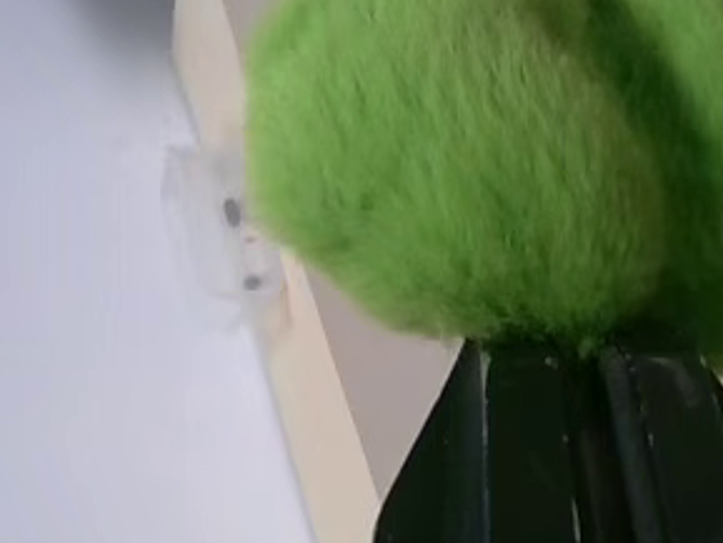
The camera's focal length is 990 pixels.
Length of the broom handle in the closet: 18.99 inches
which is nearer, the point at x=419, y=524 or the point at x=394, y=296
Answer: point at x=419, y=524
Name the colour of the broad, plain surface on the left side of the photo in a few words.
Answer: White, slightly bluish
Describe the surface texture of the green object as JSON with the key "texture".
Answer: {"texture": "fuzzy"}
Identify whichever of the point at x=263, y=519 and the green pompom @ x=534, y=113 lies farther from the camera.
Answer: point at x=263, y=519
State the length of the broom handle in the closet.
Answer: The broom handle in the closet is 18.99 inches long.
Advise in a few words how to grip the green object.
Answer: Gently, without crushing it
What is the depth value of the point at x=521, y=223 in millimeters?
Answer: 83
